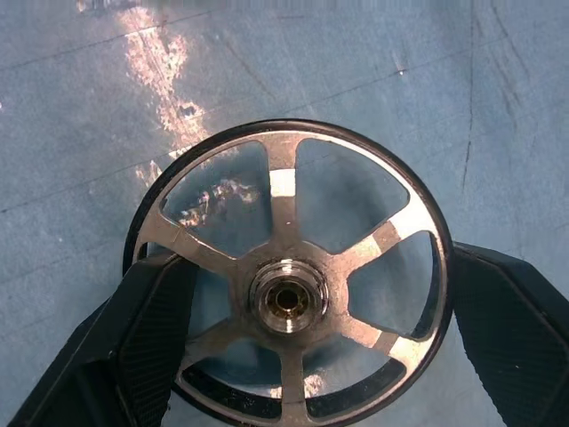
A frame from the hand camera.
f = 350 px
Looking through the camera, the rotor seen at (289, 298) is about 8 cm away.
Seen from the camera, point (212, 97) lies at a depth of 11 cm.
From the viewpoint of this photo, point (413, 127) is 12 cm away.
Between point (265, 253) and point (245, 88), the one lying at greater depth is point (245, 88).
